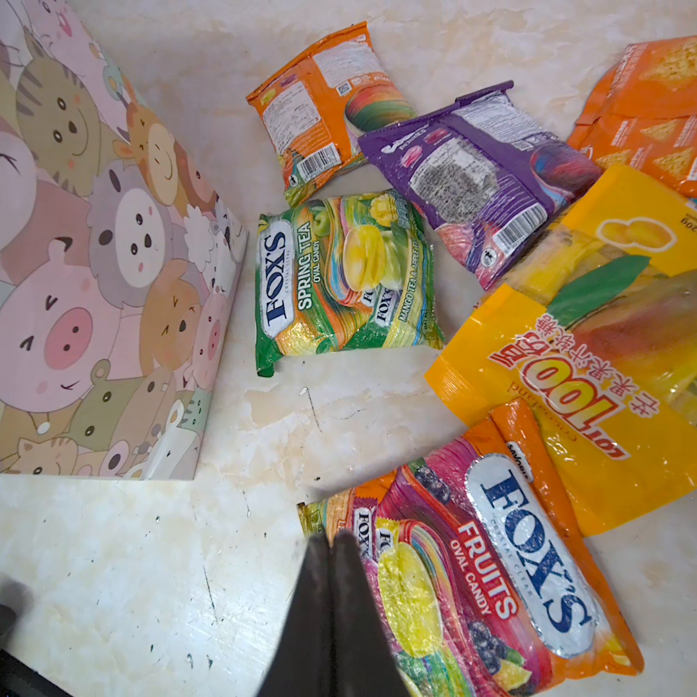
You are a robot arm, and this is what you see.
Operator: Locate the fruit candy packet at <472, 161> first; is the yellow packet at <678, 318> on its left or right side in the image?
Robot: Right
Operator: If the fruit candy packet at <472, 161> were slid to the green packet at <344, 291>, which way would it move in the image, down or up?
Robot: Down
Operator: Is a finger opening of 69 mm wide enough for the green packet at <344, 291>? Answer yes or no.
Robot: No
